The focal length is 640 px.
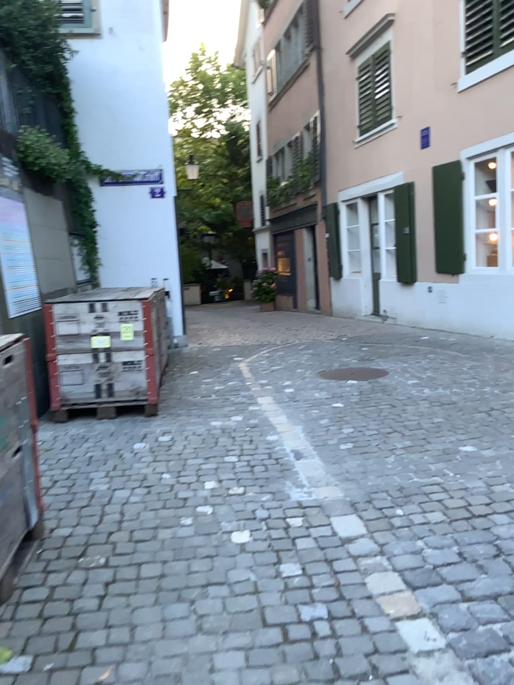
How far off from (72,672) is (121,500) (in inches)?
54.3

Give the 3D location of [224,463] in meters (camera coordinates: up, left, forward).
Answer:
(-0.73, 0.20, 3.90)

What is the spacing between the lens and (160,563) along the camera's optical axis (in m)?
2.70

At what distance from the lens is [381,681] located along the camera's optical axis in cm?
194

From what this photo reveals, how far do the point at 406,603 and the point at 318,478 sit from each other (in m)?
1.30

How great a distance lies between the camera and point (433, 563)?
259cm

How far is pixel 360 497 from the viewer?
3.32 meters

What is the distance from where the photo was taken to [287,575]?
255cm

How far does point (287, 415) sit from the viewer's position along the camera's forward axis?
500 cm

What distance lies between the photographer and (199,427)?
4.72 m

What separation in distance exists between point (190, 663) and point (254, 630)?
0.85ft

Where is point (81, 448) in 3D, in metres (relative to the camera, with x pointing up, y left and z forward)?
(-0.71, 1.18, 4.32)

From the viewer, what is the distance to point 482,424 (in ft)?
14.2

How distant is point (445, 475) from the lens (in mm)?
3489

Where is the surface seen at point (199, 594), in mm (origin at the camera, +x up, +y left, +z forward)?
(-954, 217, 2456)

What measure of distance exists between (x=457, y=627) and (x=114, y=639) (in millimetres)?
1152
